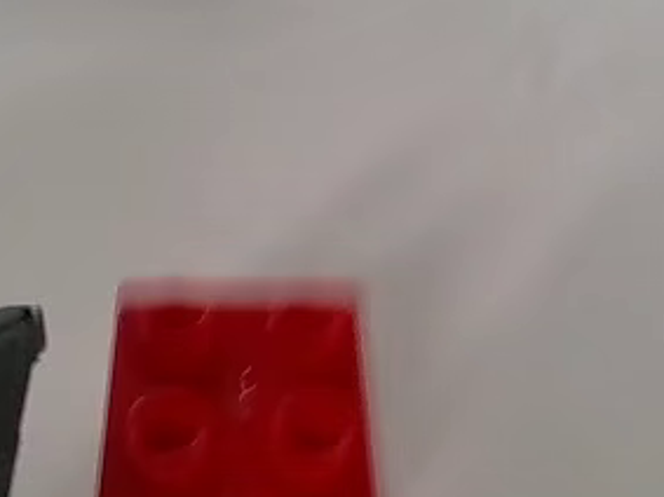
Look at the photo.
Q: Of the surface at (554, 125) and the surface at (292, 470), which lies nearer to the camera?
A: the surface at (292, 470)
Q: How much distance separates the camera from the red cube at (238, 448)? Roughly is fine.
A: 106 millimetres
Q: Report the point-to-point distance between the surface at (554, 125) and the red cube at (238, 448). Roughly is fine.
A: 125 millimetres
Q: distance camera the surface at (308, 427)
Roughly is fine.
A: 108 millimetres
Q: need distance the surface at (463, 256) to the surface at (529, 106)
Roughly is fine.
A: 50 millimetres
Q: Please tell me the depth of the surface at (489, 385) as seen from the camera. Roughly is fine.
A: 153 millimetres
